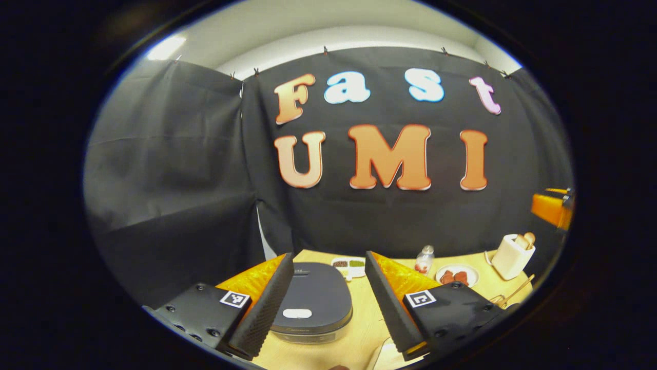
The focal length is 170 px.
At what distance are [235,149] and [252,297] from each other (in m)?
1.096

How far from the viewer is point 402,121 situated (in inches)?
23.80

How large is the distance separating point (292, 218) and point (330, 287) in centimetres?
65.0

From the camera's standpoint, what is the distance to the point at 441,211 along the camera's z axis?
0.585m

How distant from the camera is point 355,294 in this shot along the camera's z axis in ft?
1.467

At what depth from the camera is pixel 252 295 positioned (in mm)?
69

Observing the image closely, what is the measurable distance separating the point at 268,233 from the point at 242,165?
0.573 m

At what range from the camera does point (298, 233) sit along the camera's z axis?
3.085 feet

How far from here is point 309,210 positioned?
2.839 feet

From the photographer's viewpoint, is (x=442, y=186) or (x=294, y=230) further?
(x=294, y=230)

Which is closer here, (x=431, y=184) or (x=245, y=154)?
(x=431, y=184)

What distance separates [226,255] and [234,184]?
0.491m

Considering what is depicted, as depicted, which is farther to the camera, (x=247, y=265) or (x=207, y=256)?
(x=247, y=265)

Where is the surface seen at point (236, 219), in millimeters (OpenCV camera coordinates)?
(-556, 216, 861)

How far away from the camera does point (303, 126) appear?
0.826m

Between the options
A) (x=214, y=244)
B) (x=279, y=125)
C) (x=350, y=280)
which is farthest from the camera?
(x=279, y=125)

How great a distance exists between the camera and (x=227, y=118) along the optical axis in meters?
0.870

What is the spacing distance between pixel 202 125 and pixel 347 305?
1102 mm

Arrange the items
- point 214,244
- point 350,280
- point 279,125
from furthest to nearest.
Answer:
point 279,125
point 214,244
point 350,280

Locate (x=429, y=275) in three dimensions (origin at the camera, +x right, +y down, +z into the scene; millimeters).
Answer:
(397, 389, 469)

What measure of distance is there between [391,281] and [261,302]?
84mm

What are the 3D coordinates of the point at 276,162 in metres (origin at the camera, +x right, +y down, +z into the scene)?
(-0.341, -0.191, 1.020)

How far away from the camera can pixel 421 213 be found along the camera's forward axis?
62.3cm
